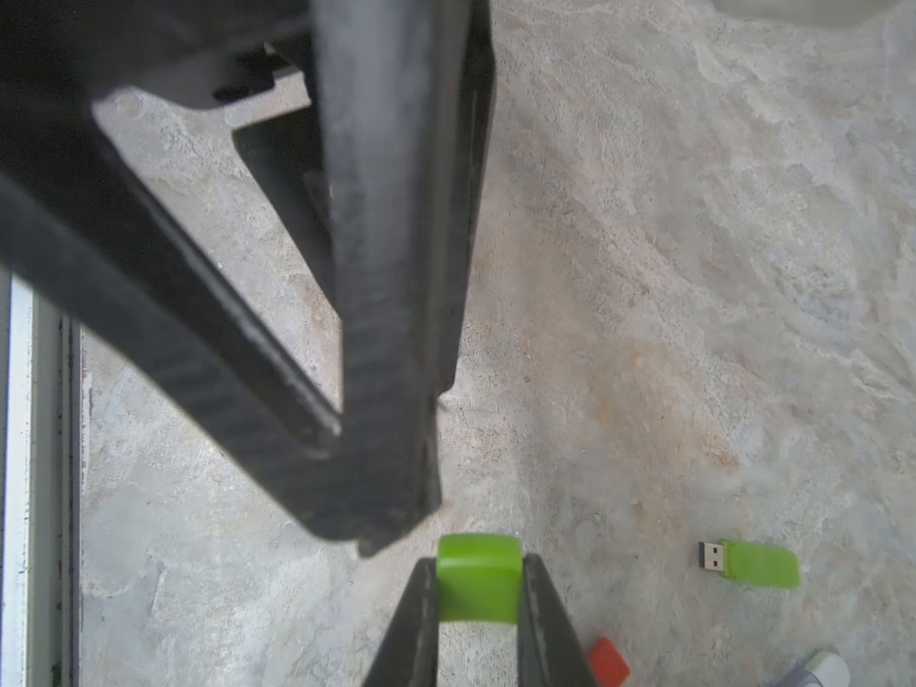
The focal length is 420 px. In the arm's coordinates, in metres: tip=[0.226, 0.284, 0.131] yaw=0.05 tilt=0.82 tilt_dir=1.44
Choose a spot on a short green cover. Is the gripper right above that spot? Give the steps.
Short green cover: at (479, 574)
Going straight down, the gripper lands at: (478, 575)
Gap right in the picture ≈ -0.003 m
Gap up in the picture ≈ 0.003 m
Picture right, in the arm's axes = (cos(yaw), sin(yaw)) = (cos(0.05), sin(0.05)) = (0.999, 0.050)
Picture up, in the arm's axes = (-sin(yaw), cos(yaw)) = (-0.050, 0.999)
Move = gap right * picture right + gap up * picture up = -0.003 * (0.999, 0.050) + 0.003 * (-0.050, 0.999) = (-0.003, 0.003) m
Target = tip + move = (0.226, 0.284) + (-0.003, 0.003) = (0.223, 0.287) m
Distance to move = sqrt((-0.003)^2 + 0.003^2) = 0.004 m
Lined up (within 0.02 m)? 0.004 < 0.02, so yes
